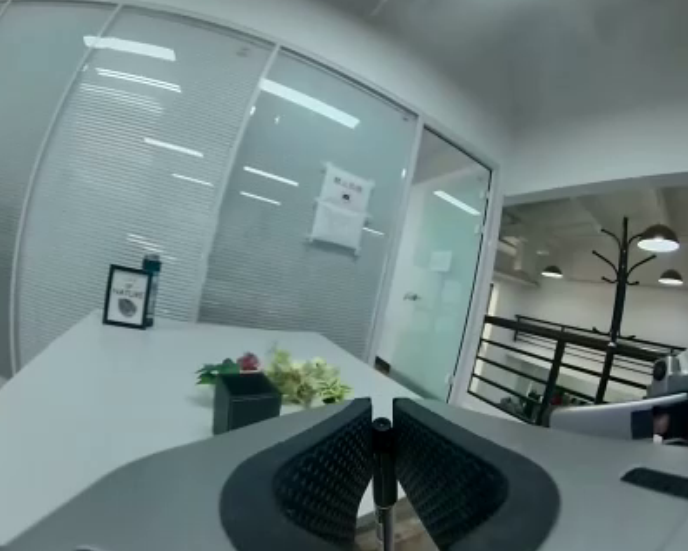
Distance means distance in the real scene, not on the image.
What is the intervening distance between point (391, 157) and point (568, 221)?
8.984 ft

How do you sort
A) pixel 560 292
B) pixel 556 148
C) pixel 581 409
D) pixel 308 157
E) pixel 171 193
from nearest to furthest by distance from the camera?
pixel 581 409, pixel 171 193, pixel 308 157, pixel 556 148, pixel 560 292

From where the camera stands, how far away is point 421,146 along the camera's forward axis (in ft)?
6.287

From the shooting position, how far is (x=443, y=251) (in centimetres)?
238.8

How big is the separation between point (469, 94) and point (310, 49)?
1522 millimetres

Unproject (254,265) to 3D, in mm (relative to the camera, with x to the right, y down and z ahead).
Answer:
(-497, -56, 1443)

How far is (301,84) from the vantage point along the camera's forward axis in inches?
57.09

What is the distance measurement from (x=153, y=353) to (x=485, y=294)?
2.337 m

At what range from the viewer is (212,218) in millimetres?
1333

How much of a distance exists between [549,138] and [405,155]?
1445 millimetres

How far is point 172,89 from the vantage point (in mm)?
1178

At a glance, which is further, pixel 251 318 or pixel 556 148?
pixel 556 148

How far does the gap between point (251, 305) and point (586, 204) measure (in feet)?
11.679

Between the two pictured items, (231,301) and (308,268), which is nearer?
(231,301)

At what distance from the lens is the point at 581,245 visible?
8.201 feet

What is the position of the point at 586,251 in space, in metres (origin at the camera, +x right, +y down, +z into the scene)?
(2.987, -0.294, 2.435)

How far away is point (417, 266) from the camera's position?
2550 millimetres

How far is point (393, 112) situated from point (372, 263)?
113.2cm

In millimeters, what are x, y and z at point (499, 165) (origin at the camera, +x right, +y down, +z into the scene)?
(1489, -1078, 2151)

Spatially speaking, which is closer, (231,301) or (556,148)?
(231,301)

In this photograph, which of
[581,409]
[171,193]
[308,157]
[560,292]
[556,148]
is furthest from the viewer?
[560,292]

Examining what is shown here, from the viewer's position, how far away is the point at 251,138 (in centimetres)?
137.6

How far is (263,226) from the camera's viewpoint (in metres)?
1.445
